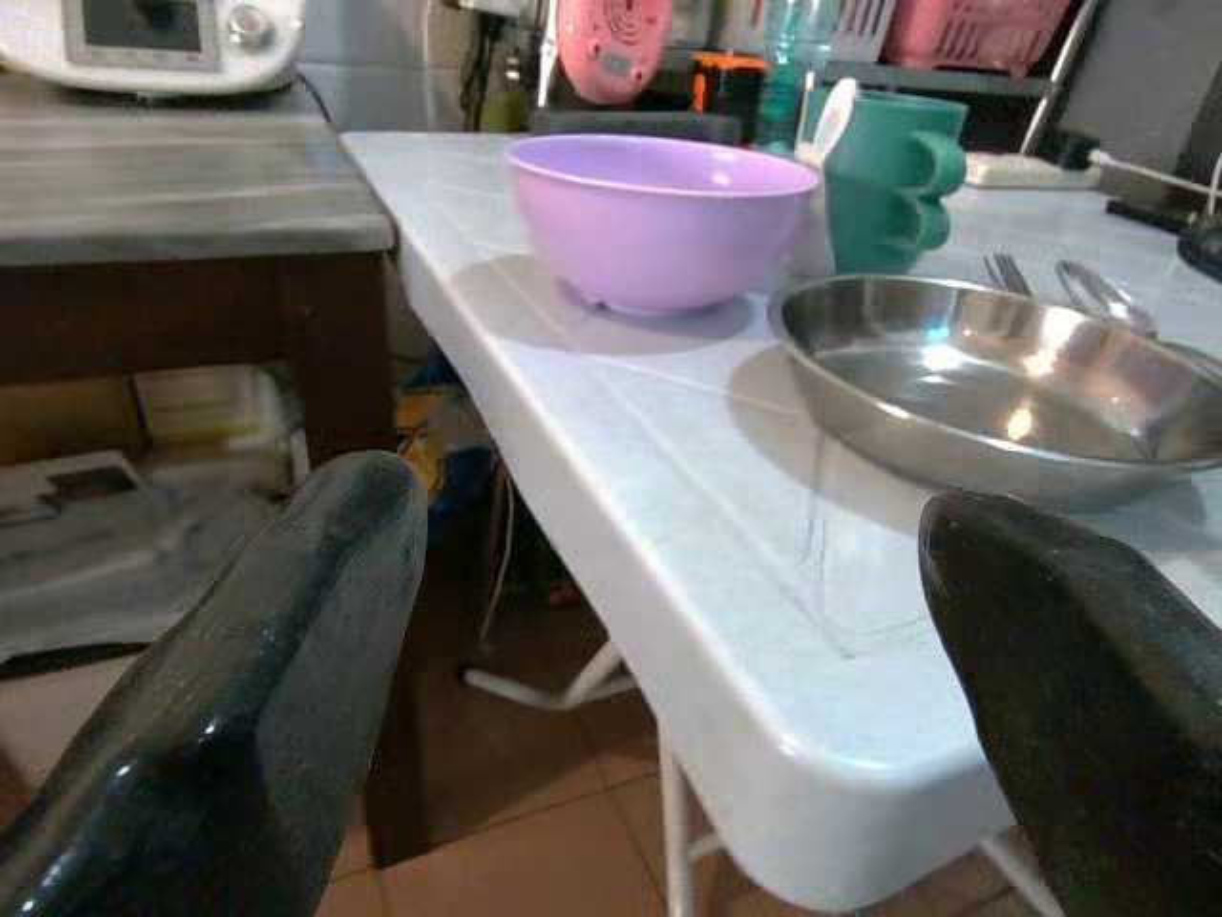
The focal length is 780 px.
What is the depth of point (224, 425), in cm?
100.5
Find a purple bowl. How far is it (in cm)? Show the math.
Pixel: (655, 224)
Edge pixels: (523, 214), (795, 239)
Span in pixels = √((795 − 523)² + (239 − 214)²) = 273 px
Actual span ≈ 11.7 cm
Distance = focal length × actual span ÷ span in pixels = 780 × 11.7 ÷ 273 = 33.4 cm
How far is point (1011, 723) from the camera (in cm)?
8.0
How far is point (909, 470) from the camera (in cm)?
24.5
